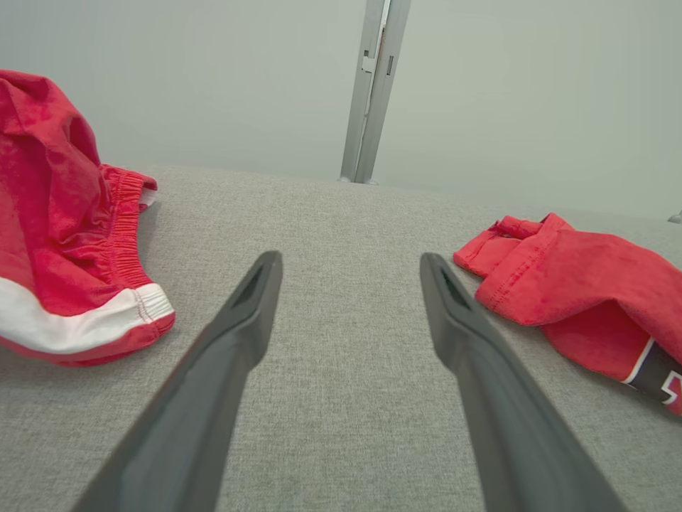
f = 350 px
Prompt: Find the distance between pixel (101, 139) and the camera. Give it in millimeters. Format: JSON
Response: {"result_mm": 681}

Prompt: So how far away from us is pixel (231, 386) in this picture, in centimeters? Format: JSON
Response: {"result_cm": 7.1}

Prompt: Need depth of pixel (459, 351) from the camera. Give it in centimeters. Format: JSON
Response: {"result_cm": 7.6}

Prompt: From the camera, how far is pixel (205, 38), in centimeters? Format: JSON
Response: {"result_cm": 60.6}

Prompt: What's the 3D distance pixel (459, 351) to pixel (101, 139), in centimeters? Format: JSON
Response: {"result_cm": 83.2}

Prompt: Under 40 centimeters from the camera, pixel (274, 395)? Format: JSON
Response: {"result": true}

